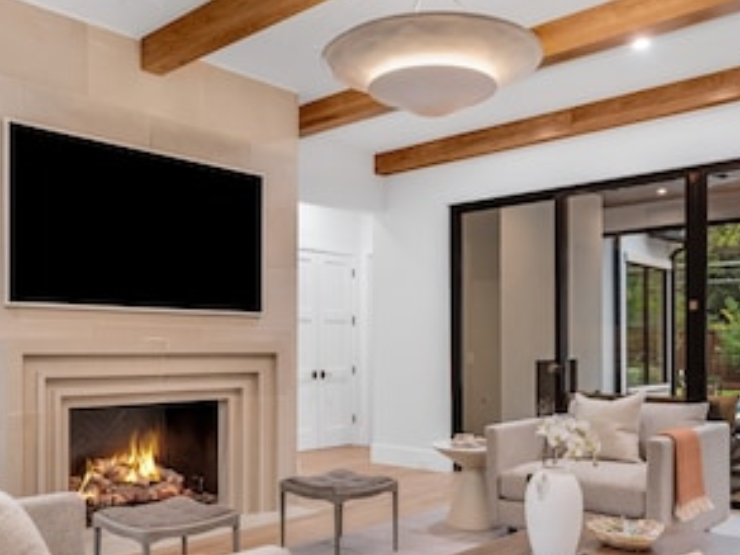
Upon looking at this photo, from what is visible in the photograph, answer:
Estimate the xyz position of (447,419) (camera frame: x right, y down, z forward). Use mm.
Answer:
(702, 1299, 6946)

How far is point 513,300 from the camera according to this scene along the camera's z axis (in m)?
6.84

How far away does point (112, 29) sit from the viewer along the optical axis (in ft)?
14.8

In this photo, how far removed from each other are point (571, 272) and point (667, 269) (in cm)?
80

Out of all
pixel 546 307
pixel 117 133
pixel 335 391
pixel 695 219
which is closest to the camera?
pixel 117 133

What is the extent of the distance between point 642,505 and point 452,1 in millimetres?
2771

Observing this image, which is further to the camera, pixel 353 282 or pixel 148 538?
pixel 353 282

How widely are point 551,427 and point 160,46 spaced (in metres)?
3.09

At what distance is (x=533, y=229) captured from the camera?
22.1 feet

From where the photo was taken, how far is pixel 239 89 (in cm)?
523

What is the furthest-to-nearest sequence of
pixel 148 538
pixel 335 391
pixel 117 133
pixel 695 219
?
pixel 335 391, pixel 695 219, pixel 117 133, pixel 148 538

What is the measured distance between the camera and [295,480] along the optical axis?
420 centimetres

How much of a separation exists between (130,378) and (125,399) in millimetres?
123

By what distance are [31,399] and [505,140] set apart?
4021 mm

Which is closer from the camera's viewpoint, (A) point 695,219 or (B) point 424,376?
(A) point 695,219

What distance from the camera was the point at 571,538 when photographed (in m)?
2.41

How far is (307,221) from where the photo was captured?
28.2ft

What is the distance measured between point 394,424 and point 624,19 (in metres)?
4.37

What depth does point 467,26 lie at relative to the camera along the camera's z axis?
2909 mm

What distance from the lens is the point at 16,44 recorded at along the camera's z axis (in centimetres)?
417

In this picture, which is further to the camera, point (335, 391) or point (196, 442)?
point (335, 391)

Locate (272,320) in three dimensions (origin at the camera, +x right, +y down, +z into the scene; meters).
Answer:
(-0.66, 0.31, 5.27)

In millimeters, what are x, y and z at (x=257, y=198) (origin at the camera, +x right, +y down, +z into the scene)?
(-747, -504, 5235)
